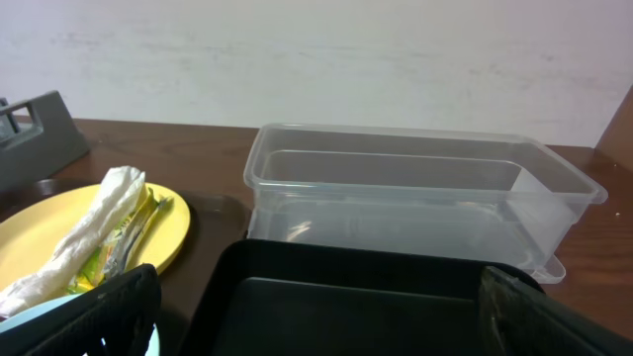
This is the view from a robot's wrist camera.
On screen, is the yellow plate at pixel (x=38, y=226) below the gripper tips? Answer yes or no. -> No.
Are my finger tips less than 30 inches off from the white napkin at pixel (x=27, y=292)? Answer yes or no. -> Yes.
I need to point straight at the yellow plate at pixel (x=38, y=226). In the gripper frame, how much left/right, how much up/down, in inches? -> Left by 12 inches; down by 5 inches.
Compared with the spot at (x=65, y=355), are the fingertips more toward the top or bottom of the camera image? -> Top.
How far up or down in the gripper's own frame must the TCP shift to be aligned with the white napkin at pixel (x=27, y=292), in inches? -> Down by 4 inches.
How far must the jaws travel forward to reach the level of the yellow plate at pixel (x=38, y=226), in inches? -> Roughly 8 inches.
